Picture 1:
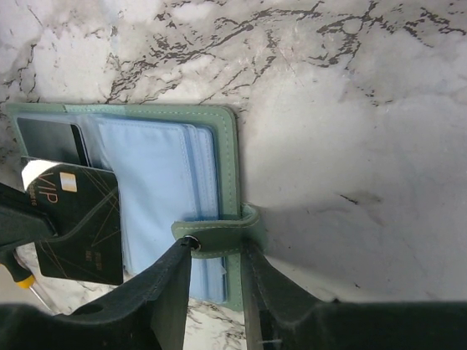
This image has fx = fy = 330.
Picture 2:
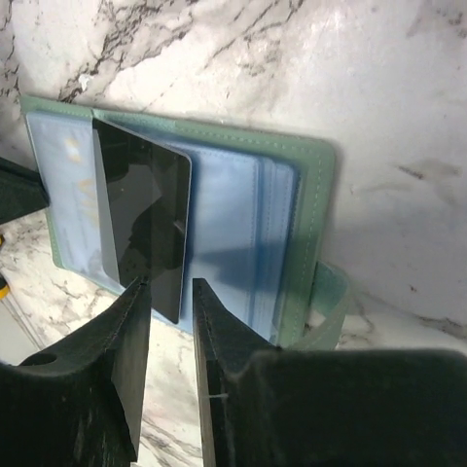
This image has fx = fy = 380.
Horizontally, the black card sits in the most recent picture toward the left.
